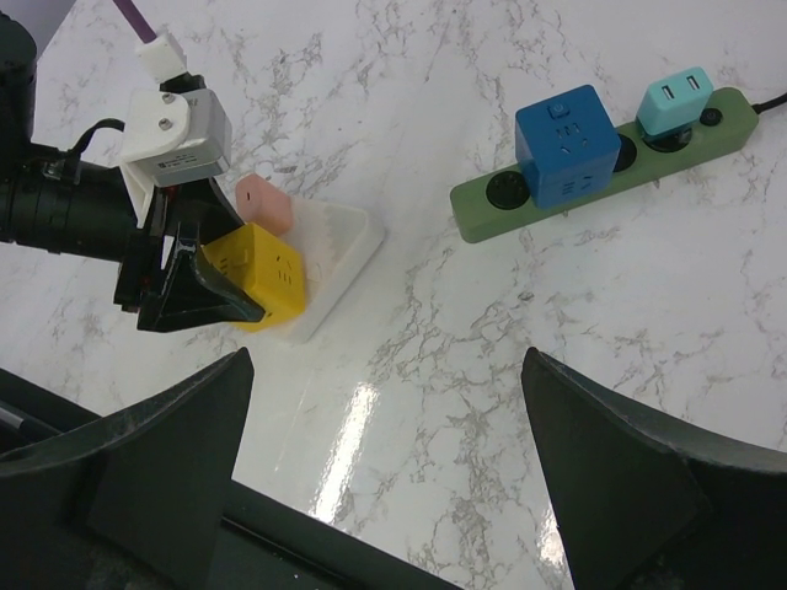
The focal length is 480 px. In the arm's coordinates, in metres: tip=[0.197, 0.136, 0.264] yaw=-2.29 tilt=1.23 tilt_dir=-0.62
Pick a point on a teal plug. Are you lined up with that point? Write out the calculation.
Teal plug: pixel (676, 98)
Where the gripper would land if it went straight down: (470, 429)
Offset right in the picture ≈ 0.171 m
Offset up in the picture ≈ 0.220 m
Picture right, in the arm's axes = (cos(yaw), sin(yaw)) = (cos(-2.29), sin(-2.29)) = (-0.659, -0.752)
Picture up, in the arm's axes = (-sin(yaw), cos(yaw)) = (0.752, -0.659)
Move = offset right × picture right + offset up × picture up = 0.171 × (-0.659, -0.752) + 0.220 × (0.752, -0.659) = (0.053, -0.274) m
Goal = tip + move = (0.197, 0.136) + (0.053, -0.274) = (0.250, -0.138) m
Length of the move = √(0.053² + (-0.274)²) = 0.279 m
Lined up (within 0.02 m)? 0.279 ≥ 0.02, so no
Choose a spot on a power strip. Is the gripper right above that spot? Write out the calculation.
Power strip: pixel (493, 205)
Where the gripper would land if it went straight down: (470, 429)
Offset right in the picture ≈ 0.034 m
Offset up in the picture ≈ 0.180 m
Picture right, in the arm's axes = (cos(yaw), sin(yaw)) = (cos(-2.29), sin(-2.29)) = (-0.659, -0.752)
Picture up, in the arm's axes = (-sin(yaw), cos(yaw)) = (0.752, -0.659)
Move = offset right × picture right + offset up × picture up = 0.034 × (-0.659, -0.752) + 0.180 × (0.752, -0.659) = (0.113, -0.144) m
Goal = tip + move = (0.197, 0.136) + (0.113, -0.144) = (0.310, -0.008) m
Length of the move = √(0.113² + (-0.144)²) = 0.183 m
Lined up (within 0.02 m)? 0.183 ≥ 0.02, so no
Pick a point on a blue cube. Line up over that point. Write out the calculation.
Blue cube: pixel (567, 135)
Where the gripper would land if it went straight down: (470, 429)
Offset right in the picture ≈ 0.091 m
Offset up in the picture ≈ 0.192 m
Picture right, in the arm's axes = (cos(yaw), sin(yaw)) = (cos(-2.29), sin(-2.29)) = (-0.659, -0.752)
Picture up, in the arm's axes = (-sin(yaw), cos(yaw)) = (0.752, -0.659)
Move = offset right × picture right + offset up × picture up = 0.091 × (-0.659, -0.752) + 0.192 × (0.752, -0.659) = (0.084, -0.195) m
Goal = tip + move = (0.197, 0.136) + (0.084, -0.195) = (0.281, -0.059) m
Length of the move = √(0.084² + (-0.195)²) = 0.212 m
Lined up already (within 0.02 m)? 0.212 ≥ 0.02, so no
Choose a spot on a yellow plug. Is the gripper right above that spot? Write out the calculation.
Yellow plug: pixel (261, 264)
Where the gripper would land if it went straight down: (470, 429)
Offset right in the picture ≈ -0.134 m
Offset up in the picture ≈ 0.112 m
Picture right, in the arm's axes = (cos(yaw), sin(yaw)) = (cos(-2.29), sin(-2.29)) = (-0.659, -0.752)
Picture up, in the arm's axes = (-sin(yaw), cos(yaw)) = (0.752, -0.659)
Move = offset right × picture right + offset up × picture up = -0.134 × (-0.659, -0.752) + 0.112 × (0.752, -0.659) = (0.173, 0.027) m
Goal = tip + move = (0.197, 0.136) + (0.173, 0.027) = (0.370, 0.163) m
Length of the move = √(0.173² + 0.027²) = 0.175 m
Lined up (within 0.02 m)? 0.175 ≥ 0.02, so no
